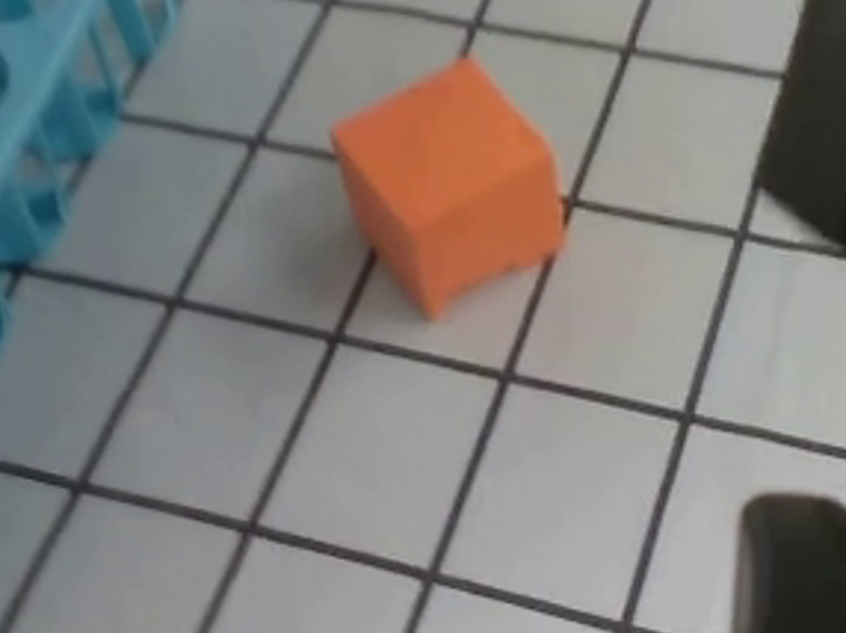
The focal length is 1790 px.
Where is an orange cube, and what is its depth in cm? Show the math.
Position in the image: (448, 184)
Edge pixels: (403, 90), (502, 276)
Span in the image = sqrt((502 - 403)^2 + (276 - 90)^2) = 211 px
Real span ≈ 4.6 cm
Distance = focal length * real span / span in the image = 1790 * 4.6 / 211 = 39.0 cm
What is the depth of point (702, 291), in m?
0.392
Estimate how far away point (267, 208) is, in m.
0.421
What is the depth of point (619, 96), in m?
0.431
